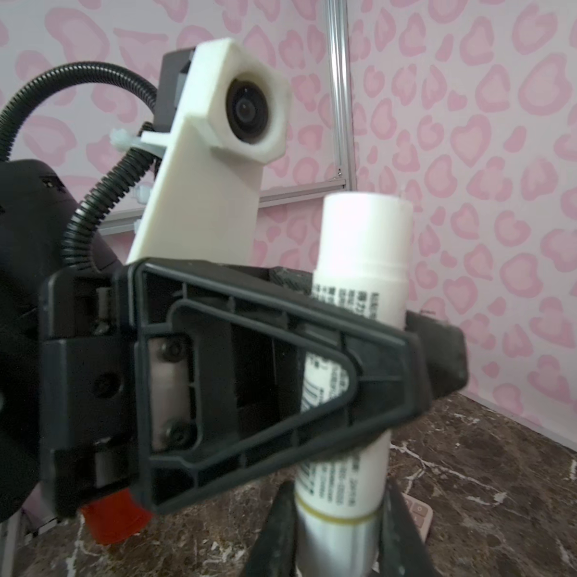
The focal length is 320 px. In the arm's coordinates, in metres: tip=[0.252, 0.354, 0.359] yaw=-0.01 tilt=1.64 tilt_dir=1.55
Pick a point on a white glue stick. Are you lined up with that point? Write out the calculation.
White glue stick: pixel (359, 275)
Where the gripper would land, going straight down: (329, 474)
Error right in the picture ≈ 0.013 m
Error up in the picture ≈ 0.005 m
Picture right, in the arm's axes = (cos(yaw), sin(yaw)) = (cos(-0.01), sin(-0.01)) = (1.000, -0.010)
Picture up, in the arm's axes = (-sin(yaw), cos(yaw)) = (0.010, 1.000)
Move = error right · picture right + error up · picture up = 0.013 · (1.000, -0.010) + 0.005 · (0.010, 1.000) = (0.013, 0.005) m
Target = tip + move = (0.252, 0.354) + (0.013, 0.005) = (0.265, 0.359) m
Length of the move = √(0.013² + 0.005²) = 0.014 m
Lined up (within 0.02 m)? 0.014 < 0.02, so yes
